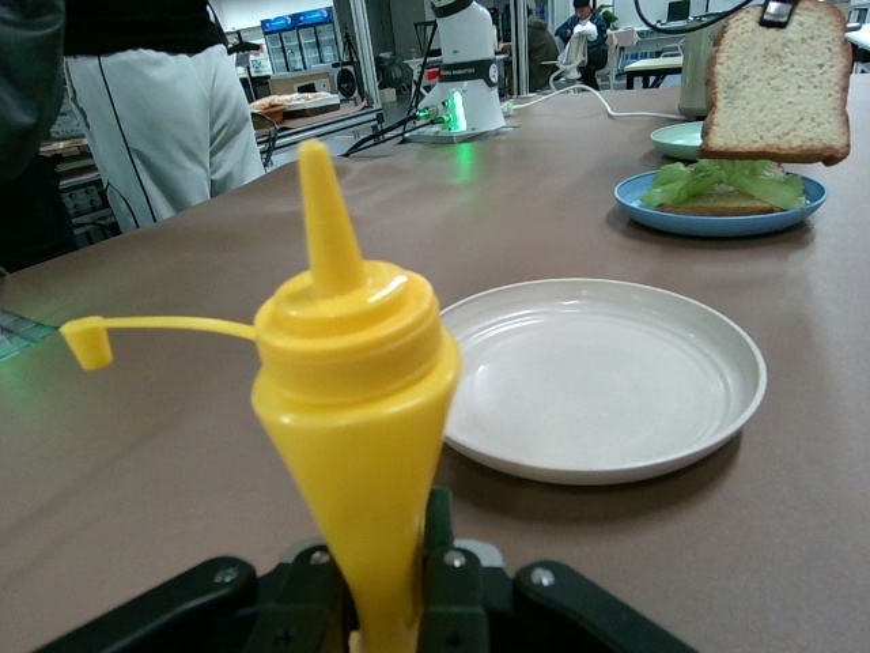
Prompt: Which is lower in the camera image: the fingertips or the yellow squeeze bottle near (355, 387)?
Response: The fingertips are lower in the camera image.

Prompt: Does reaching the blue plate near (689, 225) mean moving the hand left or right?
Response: Right, as far as I can tell.

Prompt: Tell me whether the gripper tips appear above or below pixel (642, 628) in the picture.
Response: The gripper tips appear above pixel (642, 628) in the picture.

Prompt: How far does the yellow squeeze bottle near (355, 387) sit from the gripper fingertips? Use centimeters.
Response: The fingertips are 8.7 centimeters from the yellow squeeze bottle near (355, 387).

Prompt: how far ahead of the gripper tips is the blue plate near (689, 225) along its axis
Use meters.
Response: Still 0.334 meters.

